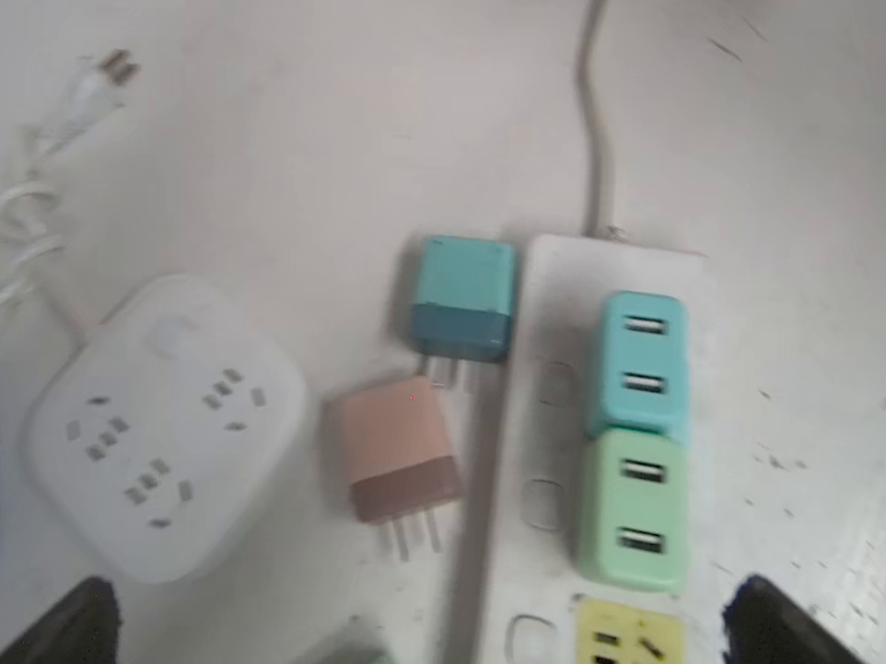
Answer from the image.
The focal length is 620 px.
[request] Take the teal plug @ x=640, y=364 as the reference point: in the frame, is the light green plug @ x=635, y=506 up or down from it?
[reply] down
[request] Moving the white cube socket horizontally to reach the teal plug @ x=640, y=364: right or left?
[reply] right
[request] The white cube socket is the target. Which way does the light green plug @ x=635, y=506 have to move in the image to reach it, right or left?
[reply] left
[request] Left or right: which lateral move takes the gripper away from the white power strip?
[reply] left
